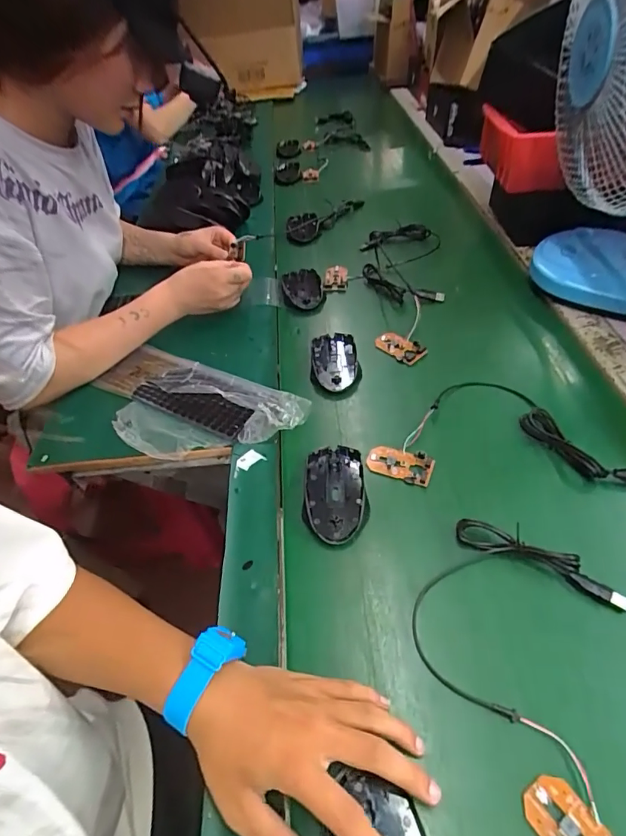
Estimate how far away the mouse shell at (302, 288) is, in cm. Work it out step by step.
Edge pixels: (281, 290), (323, 290)
Physical span: about 6.9 cm
Span in pixels = 323 - 281 = 42 px
Focal length: about 460 px
Depth = focal length * physical span / span in pixels = 460 * 6.9 / 42 = 75.6 cm
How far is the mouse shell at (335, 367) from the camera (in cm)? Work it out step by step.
Edge pixels: (335, 332), (335, 394)
Physical span: about 8.4 cm
Span in pixels = 394 - 332 = 62 px
Depth = focal length * physical span / span in pixels = 460 * 8.4 / 62 = 62.3 cm
